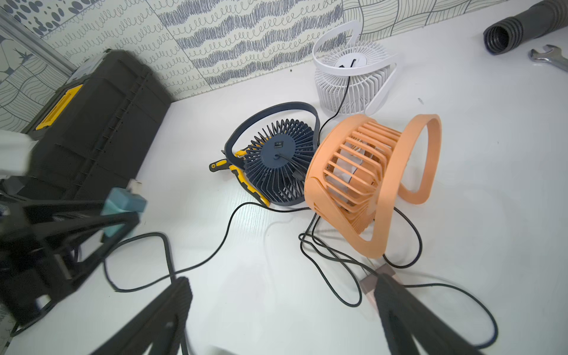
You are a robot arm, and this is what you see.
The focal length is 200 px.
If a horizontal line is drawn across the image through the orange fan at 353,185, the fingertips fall below it.
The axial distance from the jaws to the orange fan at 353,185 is 11.0 centimetres.
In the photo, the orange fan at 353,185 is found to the right of the gripper.
